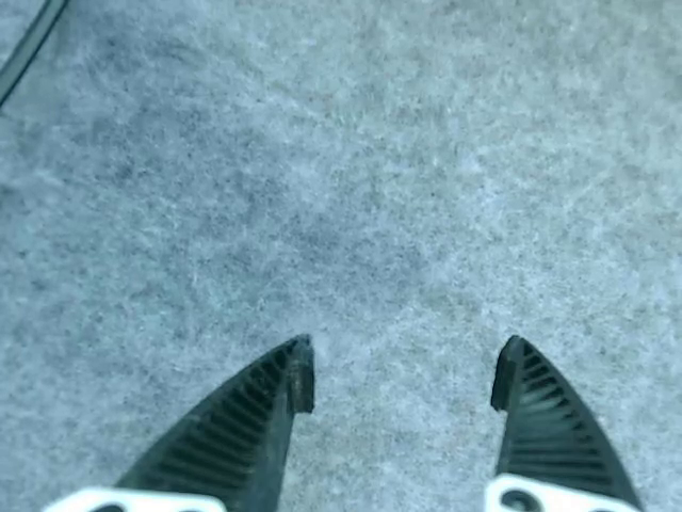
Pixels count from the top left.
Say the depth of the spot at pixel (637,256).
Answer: 15.8cm from the camera.
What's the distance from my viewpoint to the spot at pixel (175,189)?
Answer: Estimated at 14.8cm.
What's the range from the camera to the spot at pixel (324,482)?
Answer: Looks like 14.7cm.
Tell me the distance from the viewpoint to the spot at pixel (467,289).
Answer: It's 15.3cm away.
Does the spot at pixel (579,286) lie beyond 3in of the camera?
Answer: Yes
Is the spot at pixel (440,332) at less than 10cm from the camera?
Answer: No
